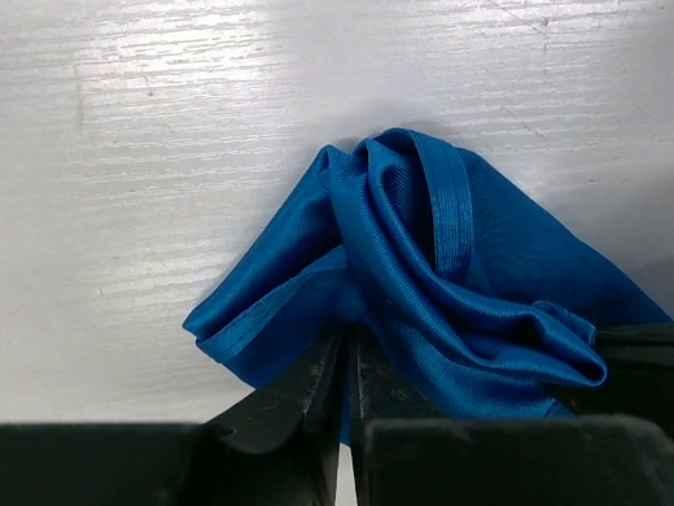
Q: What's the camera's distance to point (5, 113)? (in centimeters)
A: 13.1
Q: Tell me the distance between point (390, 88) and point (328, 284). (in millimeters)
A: 52
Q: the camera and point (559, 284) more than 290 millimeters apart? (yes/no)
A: no
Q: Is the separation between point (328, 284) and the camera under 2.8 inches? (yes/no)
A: no
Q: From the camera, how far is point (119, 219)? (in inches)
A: 5.5
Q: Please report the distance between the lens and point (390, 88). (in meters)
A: 0.129
